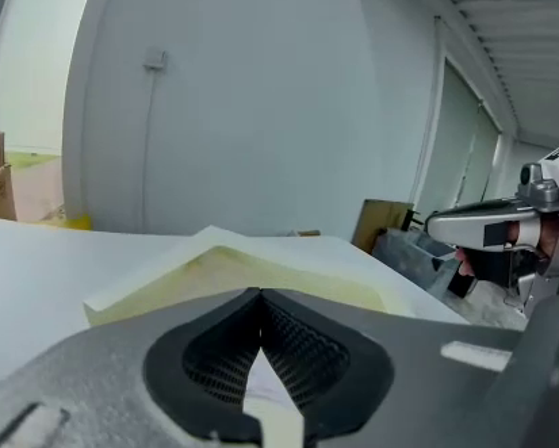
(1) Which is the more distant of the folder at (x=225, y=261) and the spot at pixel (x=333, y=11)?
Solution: the spot at pixel (x=333, y=11)
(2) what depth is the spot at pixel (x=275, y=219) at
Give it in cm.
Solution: roughly 111.9 cm
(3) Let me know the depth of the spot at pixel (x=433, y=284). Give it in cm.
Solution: roughly 117.1 cm
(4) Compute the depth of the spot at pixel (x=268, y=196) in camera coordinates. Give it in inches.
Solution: roughly 41.0 in
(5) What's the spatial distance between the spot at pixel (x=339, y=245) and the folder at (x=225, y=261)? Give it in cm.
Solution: roughly 32.9 cm
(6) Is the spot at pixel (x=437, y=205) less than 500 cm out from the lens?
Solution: yes
